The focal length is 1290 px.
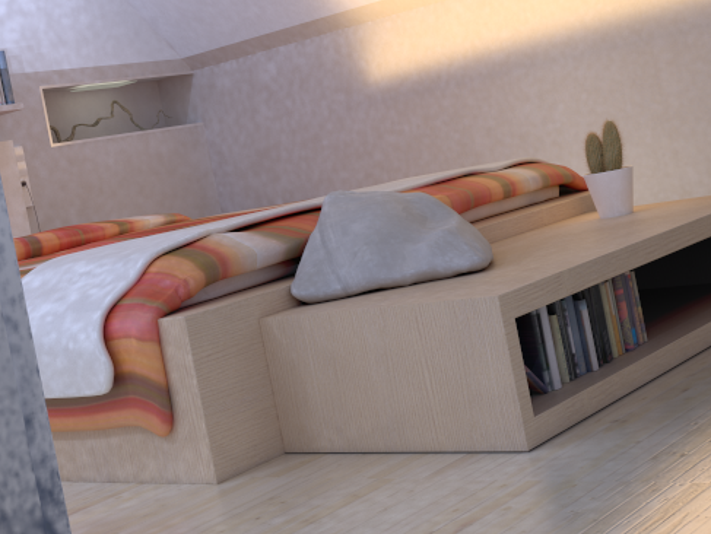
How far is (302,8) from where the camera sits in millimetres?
6231

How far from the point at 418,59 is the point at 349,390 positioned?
3.49 metres

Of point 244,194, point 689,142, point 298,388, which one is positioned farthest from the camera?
point 244,194

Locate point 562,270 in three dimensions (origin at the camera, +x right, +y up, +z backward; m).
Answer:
(0.43, -0.01, -2.67)

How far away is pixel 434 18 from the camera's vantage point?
5917mm

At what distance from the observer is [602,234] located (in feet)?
10.7

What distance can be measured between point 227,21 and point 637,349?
401cm

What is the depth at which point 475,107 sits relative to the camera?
587 centimetres

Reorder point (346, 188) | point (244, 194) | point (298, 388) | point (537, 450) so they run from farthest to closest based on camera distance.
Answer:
point (244, 194), point (346, 188), point (298, 388), point (537, 450)

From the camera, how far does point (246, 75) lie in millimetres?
6729

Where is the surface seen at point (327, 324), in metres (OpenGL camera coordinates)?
(-0.06, -0.12, -2.77)

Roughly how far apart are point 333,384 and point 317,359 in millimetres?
64

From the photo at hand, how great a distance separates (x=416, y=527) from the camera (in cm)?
217

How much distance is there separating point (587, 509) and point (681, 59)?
349 centimetres

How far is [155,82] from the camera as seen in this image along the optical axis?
7153 mm

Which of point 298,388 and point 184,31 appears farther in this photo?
point 184,31

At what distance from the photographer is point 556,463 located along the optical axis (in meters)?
2.39

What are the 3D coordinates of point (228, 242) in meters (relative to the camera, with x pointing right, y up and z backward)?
(-0.30, 0.06, -3.03)

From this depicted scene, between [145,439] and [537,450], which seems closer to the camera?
[537,450]

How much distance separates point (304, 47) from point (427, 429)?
4069 mm

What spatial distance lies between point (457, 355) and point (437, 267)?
40cm

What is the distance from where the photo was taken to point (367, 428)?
275 centimetres

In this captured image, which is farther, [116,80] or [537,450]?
[116,80]
